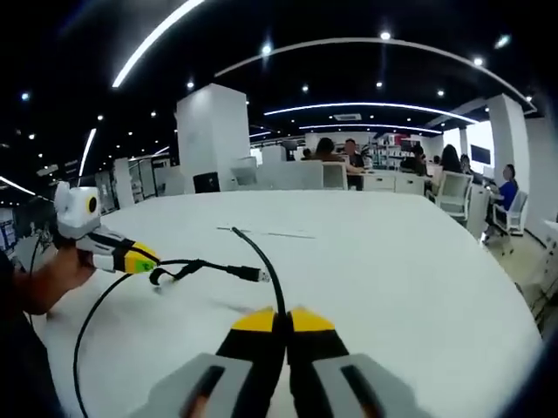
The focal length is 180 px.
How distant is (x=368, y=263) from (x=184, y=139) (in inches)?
138.69

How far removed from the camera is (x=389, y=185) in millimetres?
1919

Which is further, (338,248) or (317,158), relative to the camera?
(317,158)

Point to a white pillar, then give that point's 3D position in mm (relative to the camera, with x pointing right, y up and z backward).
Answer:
[212,135], at (-1106, 1369, -2568)

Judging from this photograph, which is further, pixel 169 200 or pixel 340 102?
pixel 340 102

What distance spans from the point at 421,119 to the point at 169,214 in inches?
294.94

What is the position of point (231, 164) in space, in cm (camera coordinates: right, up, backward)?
(-87.3, 99.2, -303.1)

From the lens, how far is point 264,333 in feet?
0.261

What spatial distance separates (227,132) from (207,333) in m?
3.274

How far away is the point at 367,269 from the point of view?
26.7 cm

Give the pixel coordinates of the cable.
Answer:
[268, 267]

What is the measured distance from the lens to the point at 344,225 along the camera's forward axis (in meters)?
0.456

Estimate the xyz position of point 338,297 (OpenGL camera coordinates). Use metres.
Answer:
(0.076, -0.102, -0.219)

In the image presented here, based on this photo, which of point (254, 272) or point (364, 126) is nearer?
point (254, 272)

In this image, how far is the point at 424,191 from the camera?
5.693 feet

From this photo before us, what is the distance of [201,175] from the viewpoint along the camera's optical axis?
2608 millimetres

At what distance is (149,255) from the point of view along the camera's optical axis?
0.207 metres

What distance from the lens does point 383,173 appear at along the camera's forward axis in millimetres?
2010

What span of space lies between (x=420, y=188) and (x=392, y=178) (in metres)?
0.401
